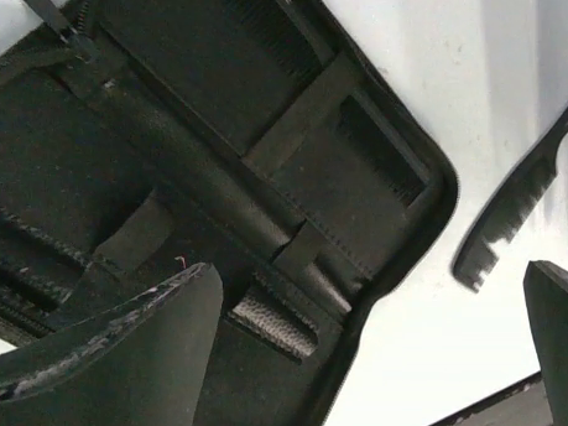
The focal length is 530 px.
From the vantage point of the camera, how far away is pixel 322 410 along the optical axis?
0.947 feet

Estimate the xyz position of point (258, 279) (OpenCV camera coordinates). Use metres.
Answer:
(-0.012, 0.034, 0.284)

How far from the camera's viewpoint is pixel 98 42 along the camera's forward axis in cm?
24.5

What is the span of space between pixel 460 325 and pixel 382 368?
2.62 inches

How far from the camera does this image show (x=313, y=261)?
11.89 inches

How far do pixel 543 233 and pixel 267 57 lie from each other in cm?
24.7

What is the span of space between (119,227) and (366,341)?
16.7cm

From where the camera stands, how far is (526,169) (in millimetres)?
361

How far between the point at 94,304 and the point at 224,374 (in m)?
0.07

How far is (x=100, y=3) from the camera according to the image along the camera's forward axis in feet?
0.80

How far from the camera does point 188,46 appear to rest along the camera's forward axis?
10.24 inches

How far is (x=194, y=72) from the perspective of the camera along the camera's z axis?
0.26 m

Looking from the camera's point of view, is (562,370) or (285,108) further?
(285,108)

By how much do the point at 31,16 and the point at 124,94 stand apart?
48 mm

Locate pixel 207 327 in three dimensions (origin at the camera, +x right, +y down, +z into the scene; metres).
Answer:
(-0.019, 0.030, 0.145)

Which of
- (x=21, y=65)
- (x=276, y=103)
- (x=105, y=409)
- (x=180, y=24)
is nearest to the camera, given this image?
(x=105, y=409)

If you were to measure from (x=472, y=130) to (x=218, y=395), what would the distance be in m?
0.22

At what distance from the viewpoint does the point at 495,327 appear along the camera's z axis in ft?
1.22

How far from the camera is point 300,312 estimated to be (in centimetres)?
29.5

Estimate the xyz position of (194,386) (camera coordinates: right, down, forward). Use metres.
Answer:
(-0.021, 0.043, 0.137)

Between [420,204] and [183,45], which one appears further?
[420,204]

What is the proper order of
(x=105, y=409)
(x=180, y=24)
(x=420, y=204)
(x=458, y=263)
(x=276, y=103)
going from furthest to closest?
(x=458, y=263) → (x=420, y=204) → (x=276, y=103) → (x=180, y=24) → (x=105, y=409)

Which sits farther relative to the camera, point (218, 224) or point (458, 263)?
point (458, 263)
